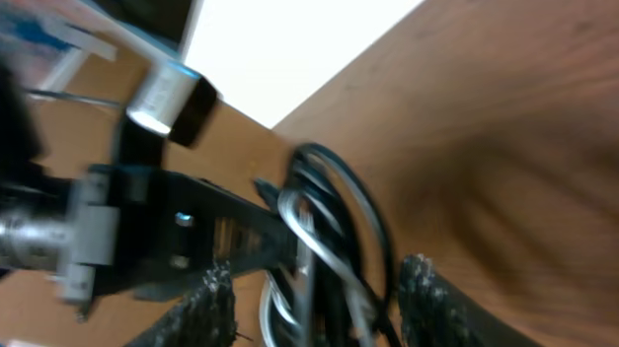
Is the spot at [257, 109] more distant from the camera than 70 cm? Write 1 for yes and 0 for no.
1
